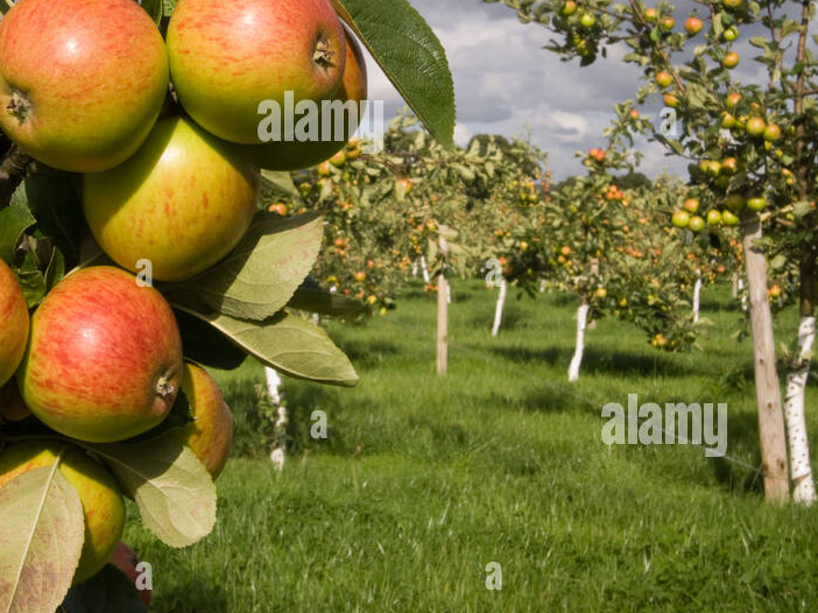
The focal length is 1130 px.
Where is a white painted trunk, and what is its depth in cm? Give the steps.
Pixel: (798, 417)
Endpoints: (798, 504), (803, 317)
Apparent size = √((803 − 798)² + (504 − 317)²) = 187 px
Actual size ≈ 50.5 cm
Depth = focal length × actual size ÷ apparent size = 1130 × 50.5 ÷ 187 = 305.2 cm
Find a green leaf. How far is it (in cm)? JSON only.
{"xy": [389, 36], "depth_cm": 44.2}
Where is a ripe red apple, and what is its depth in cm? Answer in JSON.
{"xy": [77, 75], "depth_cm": 39.9}
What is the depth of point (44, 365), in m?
0.44
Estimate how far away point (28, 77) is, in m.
0.41
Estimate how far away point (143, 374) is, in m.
0.44
